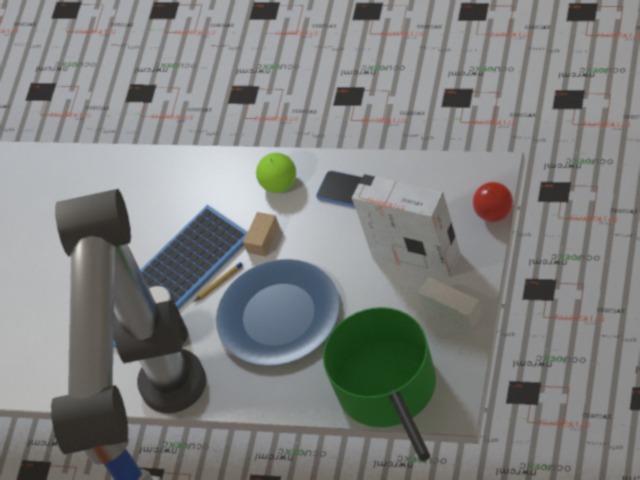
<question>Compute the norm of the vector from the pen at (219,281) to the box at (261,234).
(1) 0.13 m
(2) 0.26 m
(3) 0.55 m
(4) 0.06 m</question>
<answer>(1) 0.13 m</answer>
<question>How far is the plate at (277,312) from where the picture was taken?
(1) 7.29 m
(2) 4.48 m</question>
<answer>(2) 4.48 m</answer>
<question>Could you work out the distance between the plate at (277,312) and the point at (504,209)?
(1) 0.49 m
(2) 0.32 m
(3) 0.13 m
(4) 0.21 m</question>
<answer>(1) 0.49 m</answer>
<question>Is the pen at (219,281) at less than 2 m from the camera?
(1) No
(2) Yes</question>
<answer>(1) No</answer>
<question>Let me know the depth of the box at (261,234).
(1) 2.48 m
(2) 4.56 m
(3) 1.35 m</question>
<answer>(2) 4.56 m</answer>
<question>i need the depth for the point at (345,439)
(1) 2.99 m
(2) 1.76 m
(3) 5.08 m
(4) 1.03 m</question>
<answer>(3) 5.08 m</answer>
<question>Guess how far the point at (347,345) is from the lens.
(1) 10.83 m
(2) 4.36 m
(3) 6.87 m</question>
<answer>(2) 4.36 m</answer>
